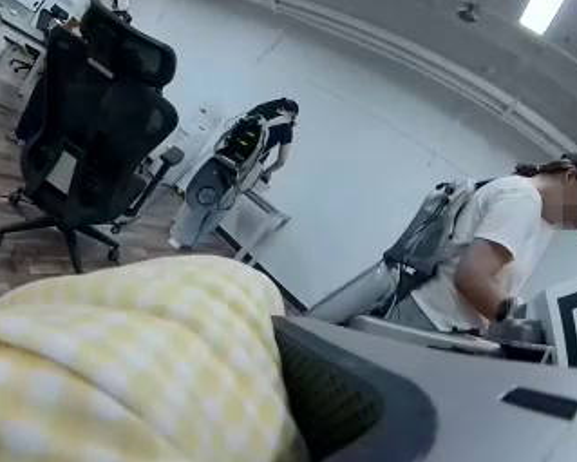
Question: In the actual world, pixel (232,17) is how far from pixel (283,125) in metres?
Answer: 2.76 m

Question: Tell me the distance from the viewpoint to pixel (384,26). Use metres.
Answer: 2.51 m

Question: How far into the scene is pixel (160,28), counting from the camera in metres?
Answer: 3.58 m

Question: depth of pixel (467,194)
Use metres.
Answer: 0.75 m

Question: Compute the depth of pixel (451,308) in camera coordinates. Use metres.
Answer: 0.70 m

